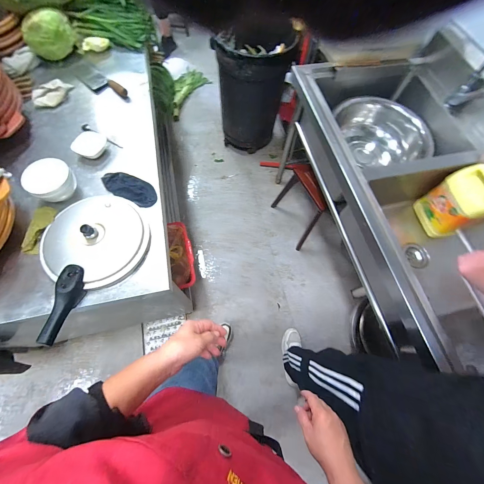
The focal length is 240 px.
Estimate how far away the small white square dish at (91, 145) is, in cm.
81.9
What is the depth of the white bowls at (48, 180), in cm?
71.4
